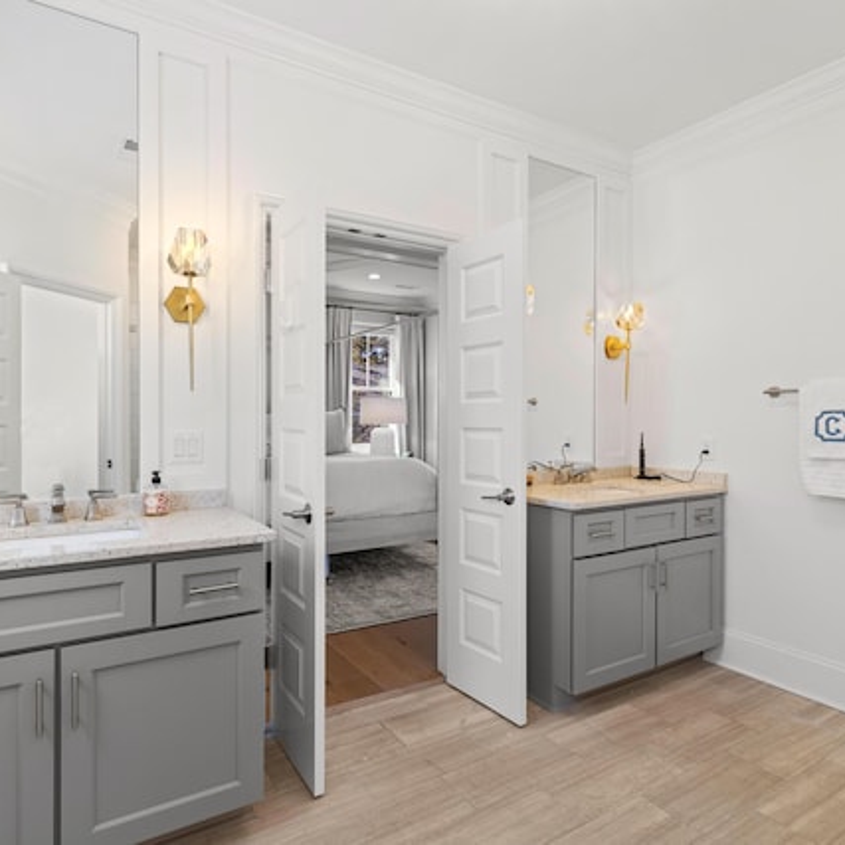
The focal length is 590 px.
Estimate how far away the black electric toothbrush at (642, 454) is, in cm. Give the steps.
Opposite edges: (644, 433), (640, 480)
Physical size parallel to the image plane ≈ 27.6 cm
Size in pixels = √((644 − 640)² + (480 − 433)²) = 47 px
Distance from the camera = focal length × physical size / size in pixels = 590 × 27.6 / 47 = 346.5 cm
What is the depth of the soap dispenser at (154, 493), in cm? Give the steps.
Opposite edges: (156, 469), (155, 516)
Physical size parallel to the image plane ≈ 17.4 cm
Size in pixels = √((156 − 155)² + (516 − 469)²) = 47 px
Distance from the camera = focal length × physical size / size in pixels = 590 × 17.4 / 47 = 218.4 cm
